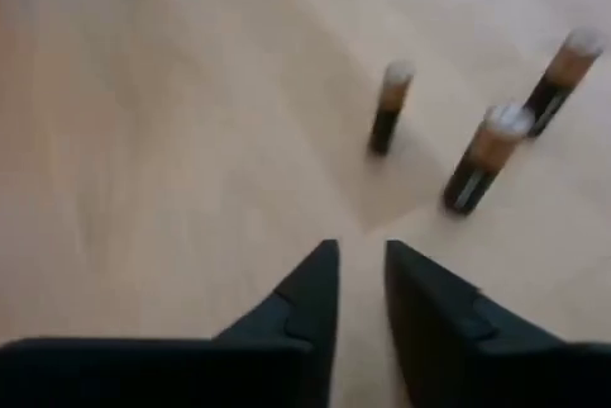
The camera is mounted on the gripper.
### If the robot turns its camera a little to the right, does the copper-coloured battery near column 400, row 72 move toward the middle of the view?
Yes.

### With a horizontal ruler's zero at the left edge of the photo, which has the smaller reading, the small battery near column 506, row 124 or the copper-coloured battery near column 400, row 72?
The copper-coloured battery.

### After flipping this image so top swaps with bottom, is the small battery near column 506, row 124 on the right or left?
Right.

